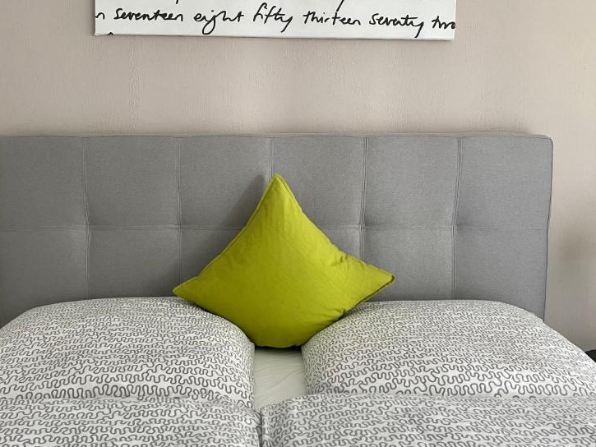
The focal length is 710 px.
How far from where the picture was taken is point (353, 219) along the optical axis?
2.44 metres

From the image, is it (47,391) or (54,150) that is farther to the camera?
(54,150)

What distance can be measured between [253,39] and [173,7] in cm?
30

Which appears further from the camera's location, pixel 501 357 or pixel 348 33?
pixel 348 33

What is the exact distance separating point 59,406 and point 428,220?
1.40 meters

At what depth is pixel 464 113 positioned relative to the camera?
258 cm

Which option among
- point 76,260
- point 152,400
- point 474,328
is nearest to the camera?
point 152,400

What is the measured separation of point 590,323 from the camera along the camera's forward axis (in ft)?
8.93

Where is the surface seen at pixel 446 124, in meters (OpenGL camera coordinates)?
(0.54, 0.36, -2.58)

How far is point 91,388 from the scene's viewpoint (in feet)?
5.56

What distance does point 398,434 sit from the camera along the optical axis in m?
1.39

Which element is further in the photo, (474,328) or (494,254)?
(494,254)

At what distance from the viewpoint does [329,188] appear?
95.0 inches

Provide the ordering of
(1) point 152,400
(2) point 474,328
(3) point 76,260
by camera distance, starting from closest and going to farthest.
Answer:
(1) point 152,400 < (2) point 474,328 < (3) point 76,260

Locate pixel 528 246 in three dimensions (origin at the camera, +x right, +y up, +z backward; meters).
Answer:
(0.79, -0.08, -2.48)

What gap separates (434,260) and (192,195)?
85 centimetres

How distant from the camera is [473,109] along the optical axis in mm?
2584

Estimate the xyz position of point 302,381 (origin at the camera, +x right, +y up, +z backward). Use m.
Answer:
(0.01, -0.43, -1.98)

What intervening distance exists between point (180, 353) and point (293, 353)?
1.68 feet

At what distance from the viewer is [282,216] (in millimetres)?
2270

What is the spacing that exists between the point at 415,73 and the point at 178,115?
33.9 inches

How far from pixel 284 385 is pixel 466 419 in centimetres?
62

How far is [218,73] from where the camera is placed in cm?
251
